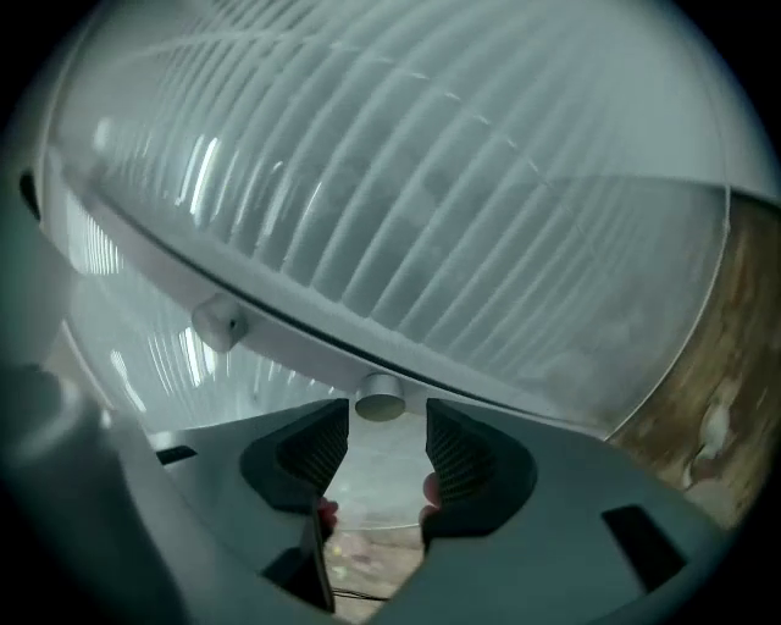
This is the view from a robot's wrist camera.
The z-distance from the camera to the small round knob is 10 cm.
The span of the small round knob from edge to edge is 3 cm.
